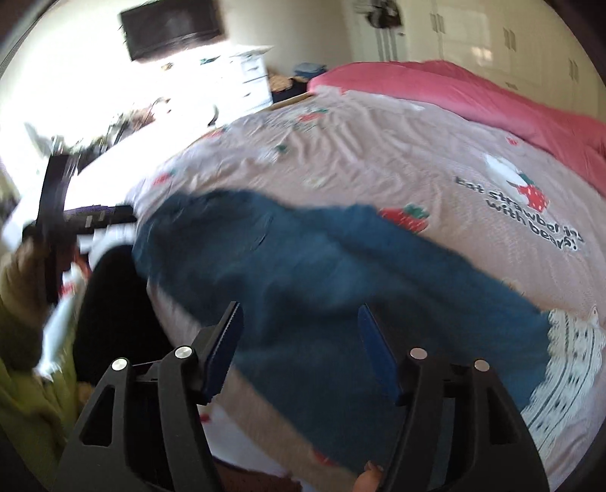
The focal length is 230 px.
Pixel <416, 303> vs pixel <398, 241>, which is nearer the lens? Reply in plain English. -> Comparing pixel <416, 303> and pixel <398, 241>, the smaller distance from the camera belongs to pixel <416, 303>.
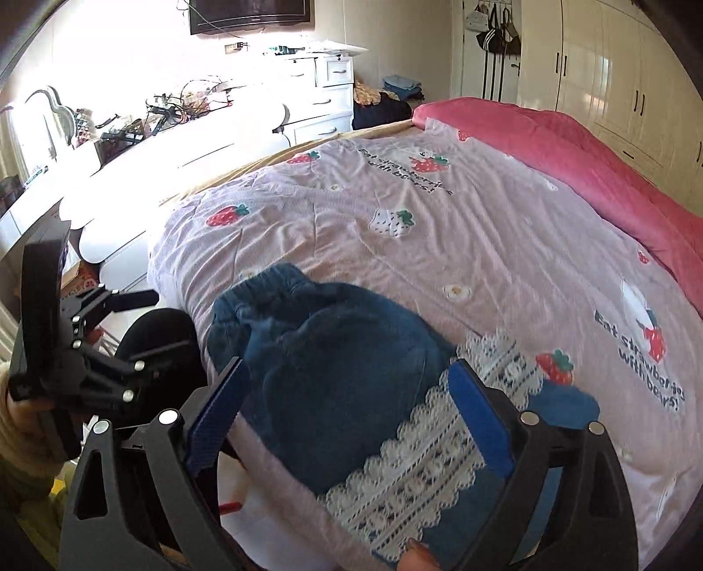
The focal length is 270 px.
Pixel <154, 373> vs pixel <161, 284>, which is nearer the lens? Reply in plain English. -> Comparing pixel <154, 373> and pixel <161, 284>, the smaller distance from the camera belongs to pixel <154, 373>.
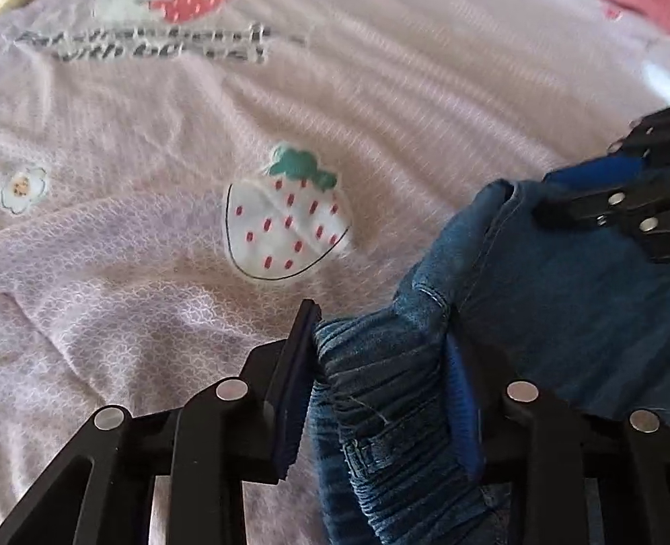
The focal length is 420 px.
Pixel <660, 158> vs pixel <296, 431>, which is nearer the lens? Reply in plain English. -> Comparing pixel <660, 158> and pixel <296, 431>, the smaller distance from the camera belongs to pixel <296, 431>.
